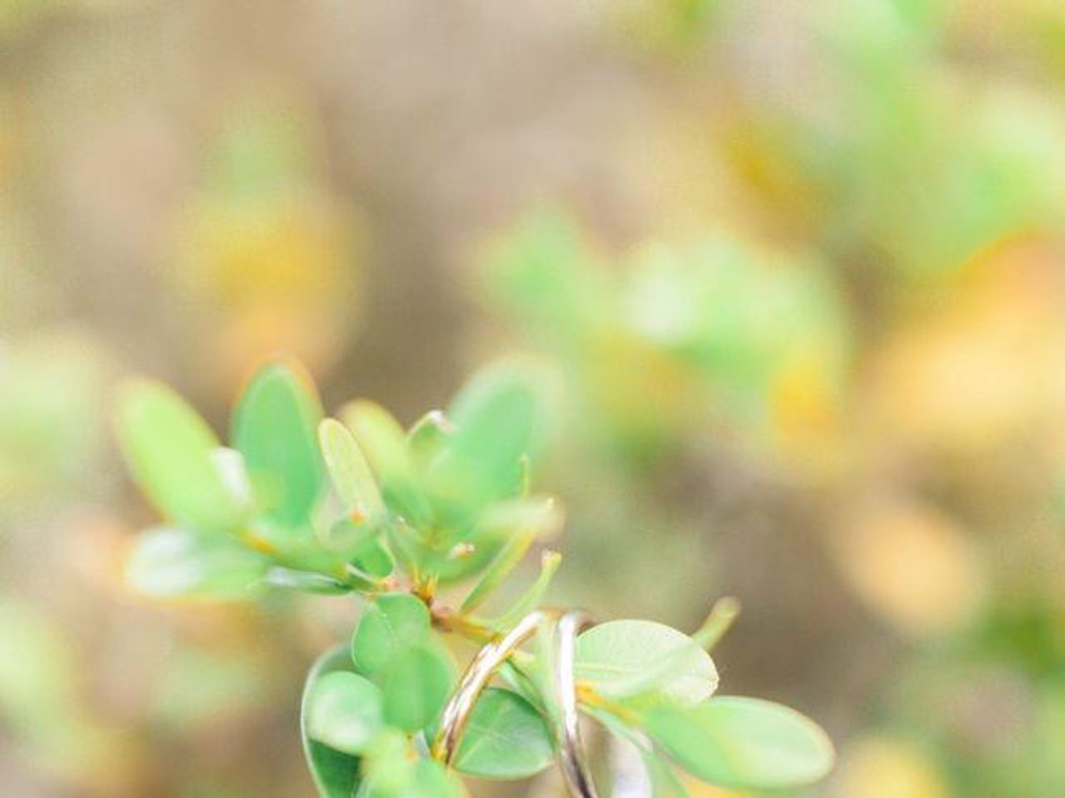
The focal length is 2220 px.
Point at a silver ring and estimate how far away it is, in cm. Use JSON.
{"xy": [480, 682], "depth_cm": 18.9}
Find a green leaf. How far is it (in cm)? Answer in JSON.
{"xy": [743, 743], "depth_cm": 18.6}
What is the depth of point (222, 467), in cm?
20.5
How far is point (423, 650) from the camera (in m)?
0.187
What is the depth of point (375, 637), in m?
0.190
